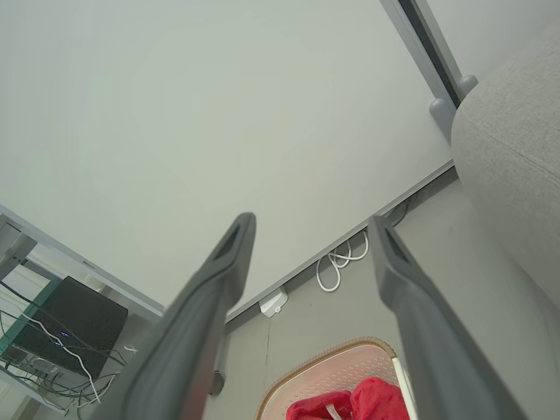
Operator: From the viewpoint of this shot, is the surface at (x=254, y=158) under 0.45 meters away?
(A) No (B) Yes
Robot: (A) No
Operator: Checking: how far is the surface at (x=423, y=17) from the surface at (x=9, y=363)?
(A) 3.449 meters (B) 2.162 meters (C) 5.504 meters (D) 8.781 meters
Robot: (B) 2.162 meters
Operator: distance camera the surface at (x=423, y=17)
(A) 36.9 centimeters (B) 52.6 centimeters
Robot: (B) 52.6 centimeters
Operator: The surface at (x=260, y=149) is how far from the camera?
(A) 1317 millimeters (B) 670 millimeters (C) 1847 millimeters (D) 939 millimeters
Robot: (B) 670 millimeters
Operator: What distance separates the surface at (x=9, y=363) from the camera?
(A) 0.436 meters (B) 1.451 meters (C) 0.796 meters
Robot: (B) 1.451 meters
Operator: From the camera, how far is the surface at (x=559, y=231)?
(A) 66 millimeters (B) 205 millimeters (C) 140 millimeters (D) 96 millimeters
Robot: (B) 205 millimeters
